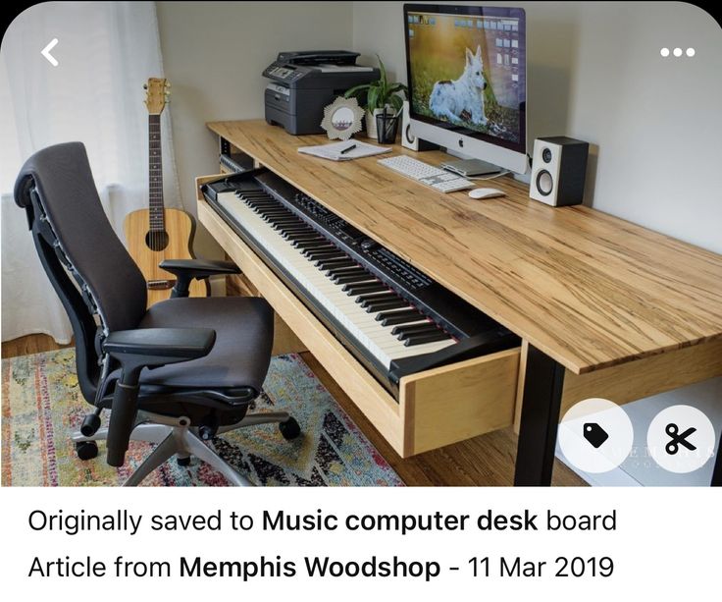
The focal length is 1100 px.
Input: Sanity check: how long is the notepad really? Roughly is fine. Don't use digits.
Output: Thirty-four centimetres.
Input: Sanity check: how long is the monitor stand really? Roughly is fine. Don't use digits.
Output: Twenty centimetres.
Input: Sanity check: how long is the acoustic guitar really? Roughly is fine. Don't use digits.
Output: Eighty-eight centimetres.
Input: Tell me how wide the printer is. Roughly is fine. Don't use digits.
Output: Forty-three centimetres.
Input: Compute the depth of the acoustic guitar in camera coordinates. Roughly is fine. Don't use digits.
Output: Four hundred forty-two centimetres.
